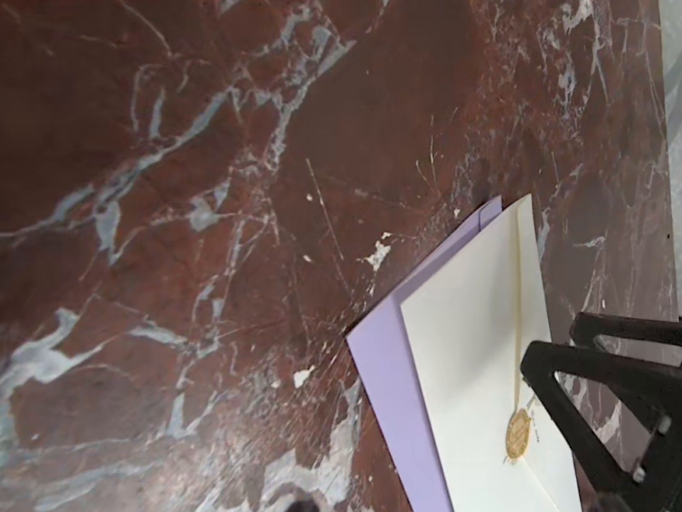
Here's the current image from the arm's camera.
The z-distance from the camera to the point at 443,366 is 22.5 cm.
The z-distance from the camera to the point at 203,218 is 15.6 cm.
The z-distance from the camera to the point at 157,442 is 15.3 cm.
